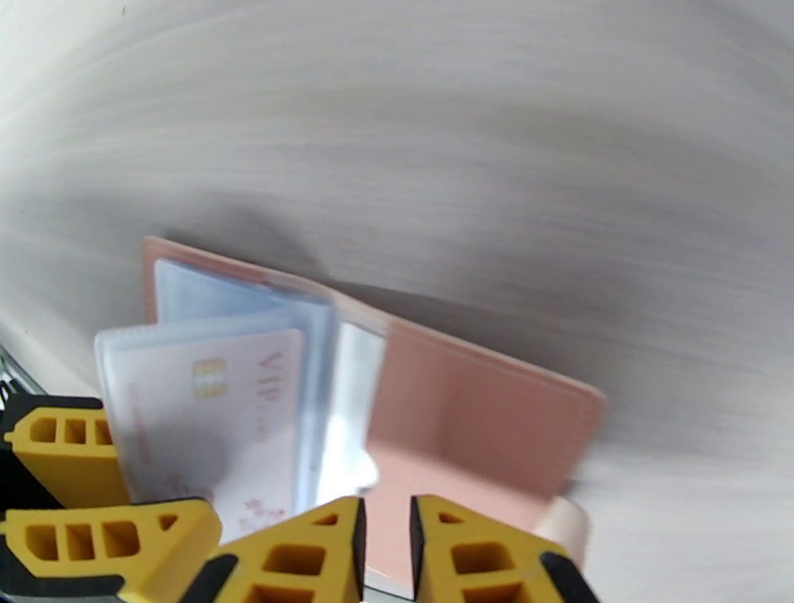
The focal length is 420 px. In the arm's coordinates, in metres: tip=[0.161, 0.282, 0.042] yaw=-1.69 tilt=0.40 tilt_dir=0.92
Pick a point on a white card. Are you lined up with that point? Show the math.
White card: at (202, 413)
Spot straight below the gripper: (438, 447)
Error right in the picture ~ -0.055 m
Error up in the picture ~ 0.020 m
Picture right, in the arm's axes = (cos(yaw), sin(yaw)) = (cos(-1.69), sin(-1.69)) = (-0.119, -0.993)
Picture up, in the arm's axes = (-sin(yaw), cos(yaw)) = (0.993, -0.119)
Move = error right * picture right + error up * picture up = -0.055 * (-0.119, -0.993) + 0.020 * (0.993, -0.119) = (0.026, 0.052) m
New position = tip + move = (0.161, 0.282) + (0.026, 0.052) = (0.187, 0.334) m
Length of the move = sqrt(0.026**2 + 0.052**2) = 0.058 m
Lined up (within 0.02 m)? 0.058 >= 0.02, so no
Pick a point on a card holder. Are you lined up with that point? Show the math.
Card holder: at (477, 427)
Spot straight below the gripper: (438, 447)
Error right in the picture ~ 0.011 m
Error up in the picture ~ 0.009 m
Picture right, in the arm's axes = (cos(yaw), sin(yaw)) = (cos(-1.69), sin(-1.69)) = (-0.119, -0.993)
Picture up, in the arm's axes = (-sin(yaw), cos(yaw)) = (0.993, -0.119)
Move = error right * picture right + error up * picture up = 0.011 * (-0.119, -0.993) + 0.009 * (0.993, -0.119) = (0.008, -0.012) m
New position = tip + move = (0.161, 0.282) + (0.008, -0.012) = (0.169, 0.270) m
Length of the move = sqrt(0.008**2 + (-0.012)**2) = 0.014 m
Lined up (within 0.02 m)? 0.014 < 0.02, so yes
